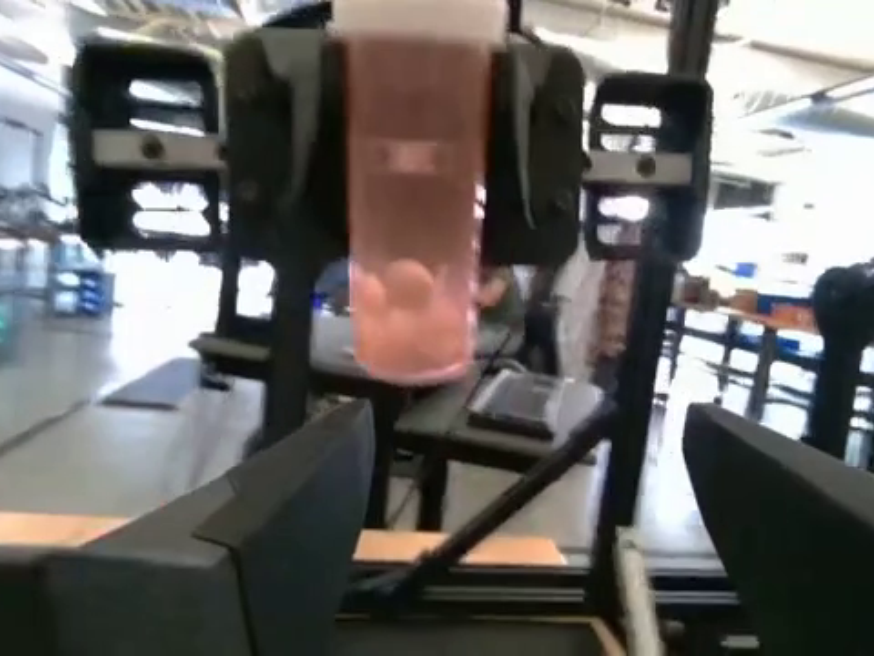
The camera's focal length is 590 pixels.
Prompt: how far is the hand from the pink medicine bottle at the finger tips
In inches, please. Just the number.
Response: 2.7

